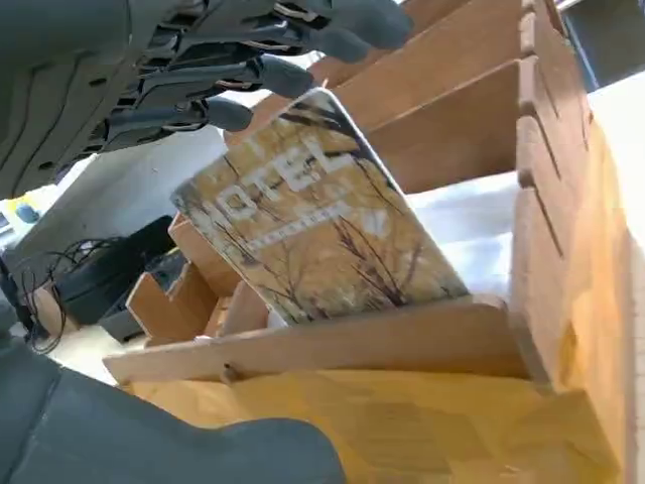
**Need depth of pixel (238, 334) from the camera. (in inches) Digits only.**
5.3

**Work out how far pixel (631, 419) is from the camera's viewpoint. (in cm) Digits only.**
12.7

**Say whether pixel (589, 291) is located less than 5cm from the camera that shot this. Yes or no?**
no

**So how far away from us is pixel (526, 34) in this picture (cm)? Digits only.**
12.8

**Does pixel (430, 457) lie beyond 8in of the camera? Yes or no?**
no

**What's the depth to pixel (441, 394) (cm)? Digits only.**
10.0

